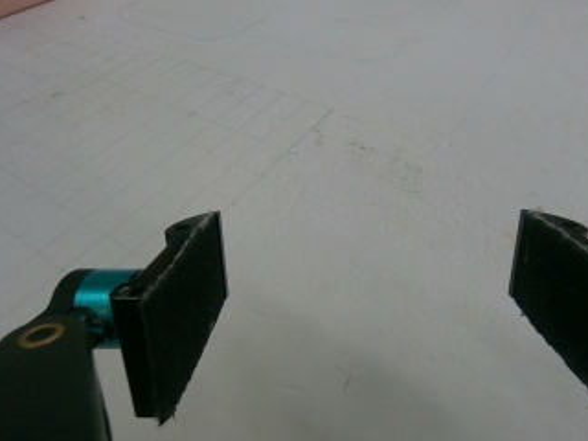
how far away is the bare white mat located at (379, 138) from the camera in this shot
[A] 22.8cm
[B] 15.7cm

[A] 22.8cm

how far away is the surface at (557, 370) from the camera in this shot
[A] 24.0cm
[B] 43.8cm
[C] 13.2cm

[C] 13.2cm

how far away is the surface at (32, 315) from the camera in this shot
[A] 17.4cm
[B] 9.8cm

[A] 17.4cm

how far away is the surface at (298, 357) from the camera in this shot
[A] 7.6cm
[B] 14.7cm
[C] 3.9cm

[B] 14.7cm

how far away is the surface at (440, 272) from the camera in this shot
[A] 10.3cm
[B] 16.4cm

[B] 16.4cm

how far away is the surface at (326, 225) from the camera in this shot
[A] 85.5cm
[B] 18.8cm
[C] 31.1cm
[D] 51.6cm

[B] 18.8cm

